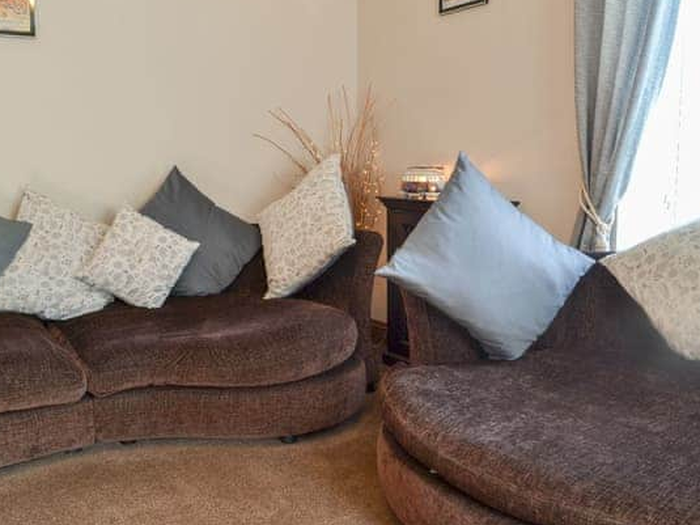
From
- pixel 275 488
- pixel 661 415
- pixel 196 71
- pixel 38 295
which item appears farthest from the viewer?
pixel 196 71

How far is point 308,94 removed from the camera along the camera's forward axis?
423cm

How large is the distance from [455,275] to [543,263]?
0.31 meters

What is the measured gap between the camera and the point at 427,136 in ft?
13.0

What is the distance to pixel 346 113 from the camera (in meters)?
4.36

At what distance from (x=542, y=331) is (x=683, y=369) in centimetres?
43

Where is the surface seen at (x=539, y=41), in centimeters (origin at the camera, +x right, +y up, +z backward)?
(78, 91, -336)

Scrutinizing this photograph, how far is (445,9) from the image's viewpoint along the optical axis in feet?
12.4

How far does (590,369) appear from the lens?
2.35 m

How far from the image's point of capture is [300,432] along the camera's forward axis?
2.84 m

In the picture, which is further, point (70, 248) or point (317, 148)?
point (317, 148)

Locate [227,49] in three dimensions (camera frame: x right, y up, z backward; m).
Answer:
(-0.60, 1.04, -3.97)

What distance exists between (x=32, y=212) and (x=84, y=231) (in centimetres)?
22

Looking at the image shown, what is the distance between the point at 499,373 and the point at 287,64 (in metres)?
2.37

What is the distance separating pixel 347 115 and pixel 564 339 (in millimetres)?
2154

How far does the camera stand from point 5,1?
3391 millimetres

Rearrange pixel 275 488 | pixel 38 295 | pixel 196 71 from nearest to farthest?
pixel 275 488
pixel 38 295
pixel 196 71

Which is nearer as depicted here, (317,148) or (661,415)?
(661,415)

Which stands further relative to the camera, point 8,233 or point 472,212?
point 8,233

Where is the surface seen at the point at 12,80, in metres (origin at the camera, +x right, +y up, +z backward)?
(-1.44, 0.78, -3.45)

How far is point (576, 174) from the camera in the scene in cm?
325

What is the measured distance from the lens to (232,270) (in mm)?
3563

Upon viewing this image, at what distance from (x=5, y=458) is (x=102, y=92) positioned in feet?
5.93
